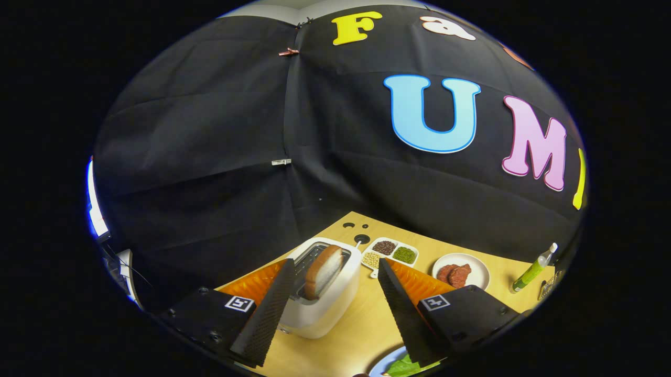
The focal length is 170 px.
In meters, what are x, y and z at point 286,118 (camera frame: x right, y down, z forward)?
(-0.246, -0.407, 0.685)

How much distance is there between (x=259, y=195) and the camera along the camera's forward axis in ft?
2.272

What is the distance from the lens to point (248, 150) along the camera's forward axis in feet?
1.938

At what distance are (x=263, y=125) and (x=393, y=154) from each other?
535 mm

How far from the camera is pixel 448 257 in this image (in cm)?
41.5

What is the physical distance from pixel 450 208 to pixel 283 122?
793 millimetres

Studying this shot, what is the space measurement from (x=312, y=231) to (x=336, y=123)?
2.056ft

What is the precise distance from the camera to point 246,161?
1.964ft

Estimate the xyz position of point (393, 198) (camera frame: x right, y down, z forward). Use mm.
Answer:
(206, 14, 638)

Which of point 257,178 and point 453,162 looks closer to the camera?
point 453,162

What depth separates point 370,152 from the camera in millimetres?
628

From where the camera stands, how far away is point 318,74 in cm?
59.7

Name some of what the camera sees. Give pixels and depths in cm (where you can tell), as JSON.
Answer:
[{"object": "white toaster", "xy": [325, 303], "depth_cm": 18.7}, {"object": "pale blue plate", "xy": [381, 365]}, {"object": "green bottle", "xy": [533, 269]}]

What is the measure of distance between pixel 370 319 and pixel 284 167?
2.466ft

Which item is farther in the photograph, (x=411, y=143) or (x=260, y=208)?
(x=260, y=208)

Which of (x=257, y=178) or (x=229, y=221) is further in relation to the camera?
(x=257, y=178)

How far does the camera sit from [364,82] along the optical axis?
0.518 meters

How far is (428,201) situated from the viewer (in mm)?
556
